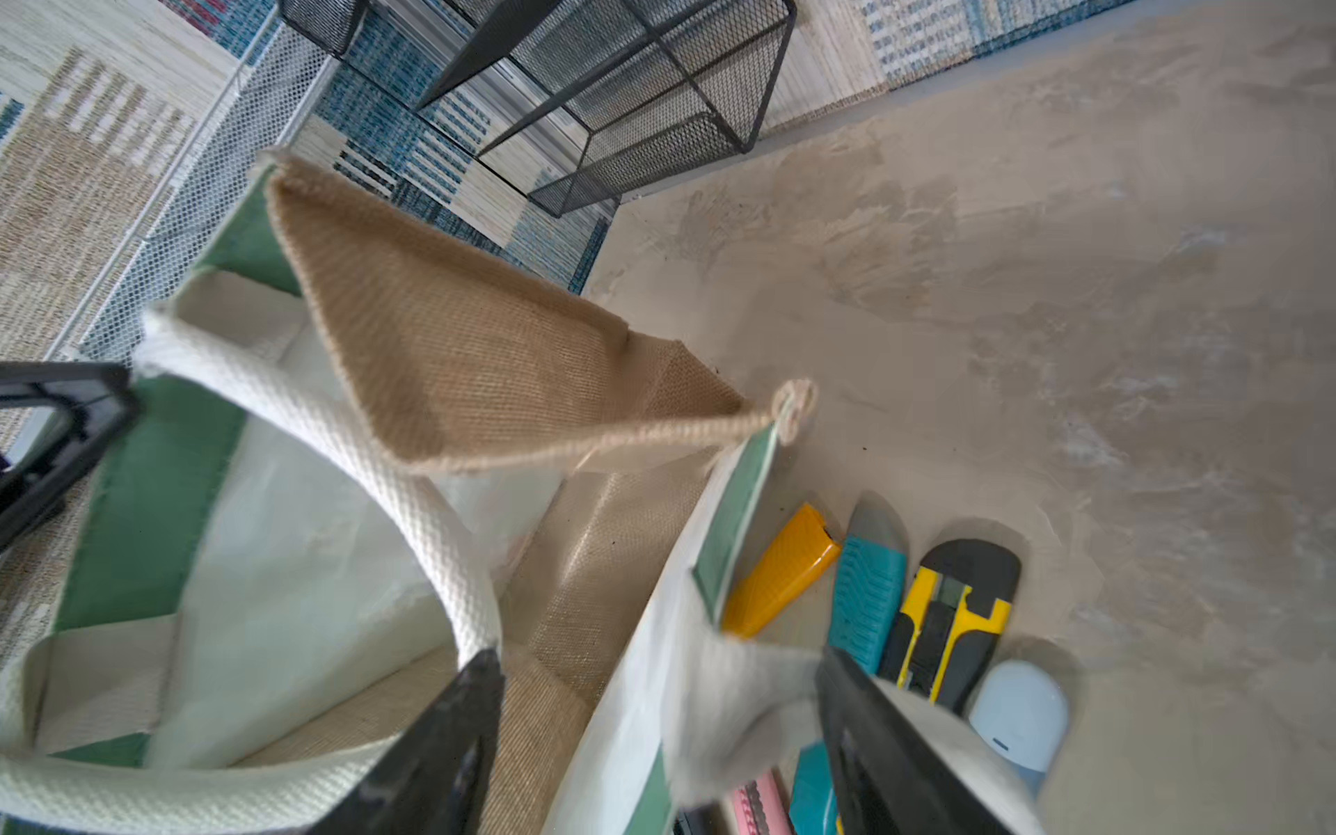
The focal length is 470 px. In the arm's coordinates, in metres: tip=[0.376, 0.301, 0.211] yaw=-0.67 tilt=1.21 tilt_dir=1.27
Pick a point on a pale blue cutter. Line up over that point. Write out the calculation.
Pale blue cutter: at (1019, 714)
Going straight down, the gripper lands at: (960, 728)
Gap right in the image ≈ 0.027 m
Gap up in the image ≈ 0.003 m
Image right, in the arm's axes = (cos(yaw), sin(yaw)) = (cos(-0.67), sin(-0.67)) = (0.784, -0.621)
Image up, in the arm's axes = (-sin(yaw), cos(yaw)) = (0.621, 0.784)
Move = gap right · image right + gap up · image up = 0.027 · (0.784, -0.621) + 0.003 · (0.621, 0.784) = (0.023, -0.014) m
New position = tip + move = (0.376, 0.301) + (0.023, -0.014) = (0.399, 0.287) m
Distance to move = √(0.023² + (-0.014)²) = 0.027 m
Lined up before moving (within 0.02 m)? 0.027 ≥ 0.02, so no
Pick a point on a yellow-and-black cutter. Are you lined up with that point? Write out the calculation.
Yellow-and-black cutter: at (955, 613)
Going straight down, the gripper lands at: (960, 728)
Gap right in the image ≈ 0.016 m
Gap up in the image ≈ 0.042 m
Image right, in the arm's axes = (cos(yaw), sin(yaw)) = (cos(-0.67), sin(-0.67)) = (0.784, -0.621)
Image up, in the arm's axes = (-sin(yaw), cos(yaw)) = (0.621, 0.784)
Move = gap right · image right + gap up · image up = 0.016 · (0.784, -0.621) + 0.042 · (0.621, 0.784) = (0.039, 0.023) m
New position = tip + move = (0.376, 0.301) + (0.039, 0.023) = (0.415, 0.324) m
Distance to move = √(0.039² + 0.023²) = 0.045 m
Lined up (within 0.02 m)? 0.045 ≥ 0.02, so no
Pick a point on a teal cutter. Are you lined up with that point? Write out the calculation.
Teal cutter: at (867, 600)
Going straight down, the gripper lands at: (960, 728)
Gap right in the image ≈ -0.024 m
Gap up in the image ≈ 0.053 m
Image right, in the arm's axes = (cos(yaw), sin(yaw)) = (cos(-0.67), sin(-0.67)) = (0.784, -0.621)
Image up, in the arm's axes = (-sin(yaw), cos(yaw)) = (0.621, 0.784)
Move = gap right · image right + gap up · image up = -0.024 · (0.784, -0.621) + 0.053 · (0.621, 0.784) = (0.014, 0.056) m
New position = tip + move = (0.376, 0.301) + (0.014, 0.056) = (0.390, 0.357) m
Distance to move = √(0.014² + 0.056²) = 0.058 m
Lined up (within 0.02 m)? 0.058 ≥ 0.02, so no
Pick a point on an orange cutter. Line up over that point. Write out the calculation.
Orange cutter: at (779, 573)
Going straight down, the gripper lands at: (960, 728)
Gap right in the image ≈ -0.076 m
Gap up in the image ≈ 0.078 m
Image right, in the arm's axes = (cos(yaw), sin(yaw)) = (cos(-0.67), sin(-0.67)) = (0.784, -0.621)
Image up, in the arm's axes = (-sin(yaw), cos(yaw)) = (0.621, 0.784)
Move = gap right · image right + gap up · image up = -0.076 · (0.784, -0.621) + 0.078 · (0.621, 0.784) = (-0.011, 0.108) m
New position = tip + move = (0.376, 0.301) + (-0.011, 0.108) = (0.365, 0.409) m
Distance to move = √((-0.011)² + 0.108²) = 0.109 m
Lined up before moving (within 0.02 m)? 0.109 ≥ 0.02, so no
